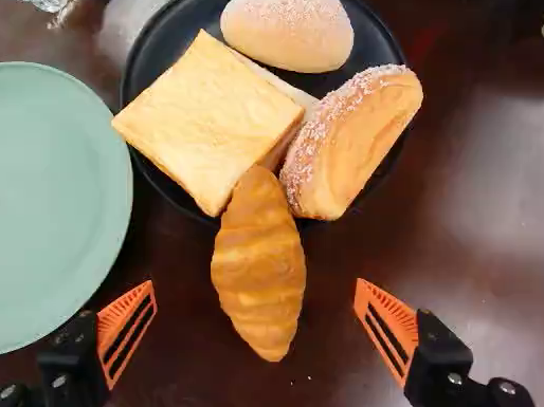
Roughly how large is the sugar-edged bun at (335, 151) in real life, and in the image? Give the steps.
True size ≈ 13.2 cm
Edge pixels: (292, 212), (397, 65)
Apparent size = √((397 - 292)² + (212 - 65)²) = 181 px
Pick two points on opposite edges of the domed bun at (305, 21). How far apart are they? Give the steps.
True size ≈ 10.6 cm
Edge pixels: (230, 0), (354, 36)
Apparent size = √((354 - 230)² + (36 - 0)²) = 129 px
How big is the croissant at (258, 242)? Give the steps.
True size ≈ 14.0 cm
Edge pixels: (258, 165), (258, 354)
Apparent size = 354 - 165 = 189 px
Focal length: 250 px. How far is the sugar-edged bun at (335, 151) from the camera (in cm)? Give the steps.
Distance = focal length · true size / apparent size = 250 · 13.2 / 181 = 18.2 cm
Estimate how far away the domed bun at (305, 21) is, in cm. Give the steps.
Distance = focal length · true size / apparent size = 250 · 10.6 / 129 = 20.5 cm
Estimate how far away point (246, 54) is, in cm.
22.1
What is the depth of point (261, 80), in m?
0.201
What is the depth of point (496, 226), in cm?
22.2
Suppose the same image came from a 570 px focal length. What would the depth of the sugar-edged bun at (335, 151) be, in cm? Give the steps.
Distance = focal length · true size / apparent size = 570 · 13.2 / 181 = 41.6 cm
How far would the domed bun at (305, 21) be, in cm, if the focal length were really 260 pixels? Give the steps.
Distance = focal length · true size / apparent size = 260 · 10.6 / 129 = 21.4 cm
